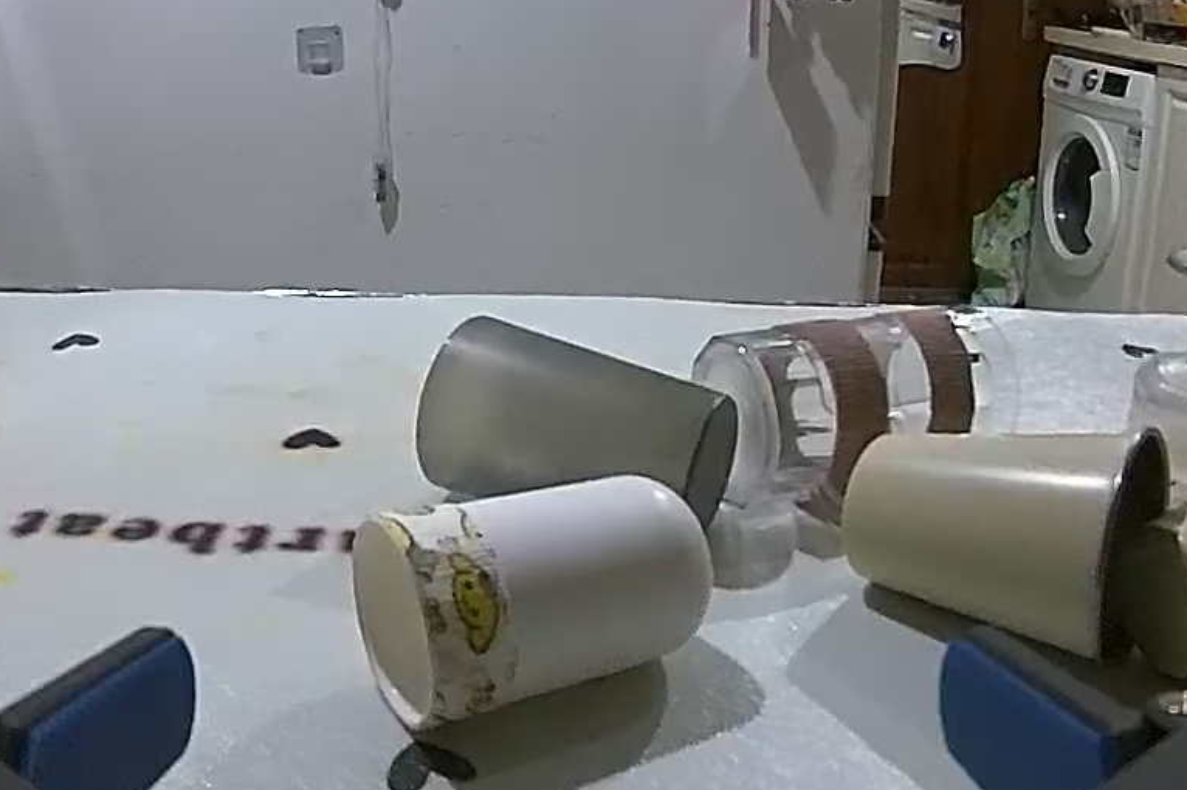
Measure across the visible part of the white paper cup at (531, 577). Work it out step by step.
Real span ≈ 5.7 cm
Endpoints: (518, 495), (550, 689)
Span in the image = sqrt((550 - 518)^2 + (689 - 495)^2) = 197 px
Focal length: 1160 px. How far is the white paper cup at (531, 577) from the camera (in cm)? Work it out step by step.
Depth = focal length * real span / span in the image = 1160 * 5.7 / 197 = 33.6 cm
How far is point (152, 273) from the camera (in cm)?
136.3
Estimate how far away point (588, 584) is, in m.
0.324
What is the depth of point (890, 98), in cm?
133.4
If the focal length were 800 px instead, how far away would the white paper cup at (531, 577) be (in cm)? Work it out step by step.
Depth = focal length * real span / span in the image = 800 * 5.7 / 197 = 23.1 cm
